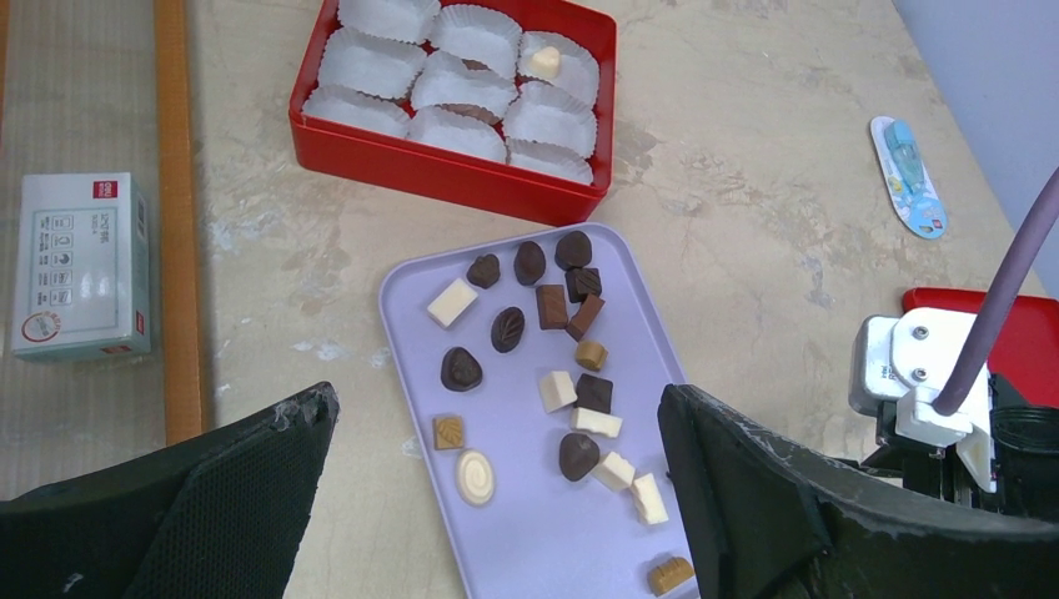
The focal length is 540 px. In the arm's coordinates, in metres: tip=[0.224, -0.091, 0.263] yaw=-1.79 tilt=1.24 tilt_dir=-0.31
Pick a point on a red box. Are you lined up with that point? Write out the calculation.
Red box: pixel (351, 152)
Spot straight below the gripper: (427, 474)
Offset right in the picture ≈ -0.078 m
Offset up in the picture ≈ 0.225 m
Picture right, in the arm's axes = (cos(yaw), sin(yaw)) = (cos(-1.79), sin(-1.79)) = (-0.217, -0.976)
Picture up, in the arm's axes = (-sin(yaw), cos(yaw)) = (0.976, -0.217)
Move = offset right × picture right + offset up × picture up = -0.078 × (-0.217, -0.976) + 0.225 × (0.976, -0.217) = (0.237, 0.027) m
Target = tip + move = (0.224, -0.091) + (0.237, 0.027) = (0.461, -0.064) m
Length of the move = √(0.237² + 0.027²) = 0.239 m
Lined up (within 0.02 m)? 0.239 ≥ 0.02, so no
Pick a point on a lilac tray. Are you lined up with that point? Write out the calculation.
Lilac tray: pixel (557, 542)
Spot straight below the gripper: (427, 474)
Offset right in the picture ≈ 0.096 m
Offset up in the picture ≈ -0.042 m
Picture right, in the arm's axes = (cos(yaw), sin(yaw)) = (cos(-1.79), sin(-1.79)) = (-0.217, -0.976)
Picture up, in the arm's axes = (-sin(yaw), cos(yaw)) = (0.976, -0.217)
Move = offset right × picture right + offset up × picture up = 0.096 × (-0.217, -0.976) + (-0.042) × (0.976, -0.217) = (-0.062, -0.085) m
Target = tip + move = (0.224, -0.091) + (-0.062, -0.085) = (0.162, -0.176) m
Length of the move = √((-0.062)² + (-0.085)²) = 0.105 m
Lined up (within 0.02 m)? 0.105 ≥ 0.02, so no
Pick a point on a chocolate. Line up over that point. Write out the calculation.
Chocolate: pixel (578, 449)
Spot straight below the gripper: (427, 474)
Offset right in the picture ≈ 0.104 m
Offset up in the picture ≈ 0.019 m
Picture right, in the arm's axes = (cos(yaw), sin(yaw)) = (cos(-1.79), sin(-1.79)) = (-0.217, -0.976)
Picture up, in the arm's axes = (-sin(yaw), cos(yaw)) = (0.976, -0.217)
Move = offset right × picture right + offset up × picture up = 0.104 × (-0.217, -0.976) + 0.019 × (0.976, -0.217) = (-0.004, -0.106) m
Target = tip + move = (0.224, -0.091) + (-0.004, -0.106) = (0.220, -0.197) m
Length of the move = √((-0.004)² + (-0.106)²) = 0.106 m
Lined up before the move (within 0.02 m)? 0.106 ≥ 0.02, so no
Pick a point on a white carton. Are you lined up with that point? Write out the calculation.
White carton: pixel (83, 281)
Spot straight below the gripper: (427, 474)
Offset right in the picture ≈ -0.209 m
Offset up in the picture ≈ 0.095 m
Picture right, in the arm's axes = (cos(yaw), sin(yaw)) = (cos(-1.79), sin(-1.79)) = (-0.217, -0.976)
Picture up, in the arm's axes = (-sin(yaw), cos(yaw)) = (0.976, -0.217)
Move = offset right × picture right + offset up × picture up = -0.209 × (-0.217, -0.976) + 0.095 × (0.976, -0.217) = (0.138, 0.183) m
Target = tip + move = (0.224, -0.091) + (0.138, 0.183) = (0.362, 0.092) m
Length of the move = √(0.138² + 0.183²) = 0.229 m
Lined up (within 0.02 m)? 0.229 ≥ 0.02, so no
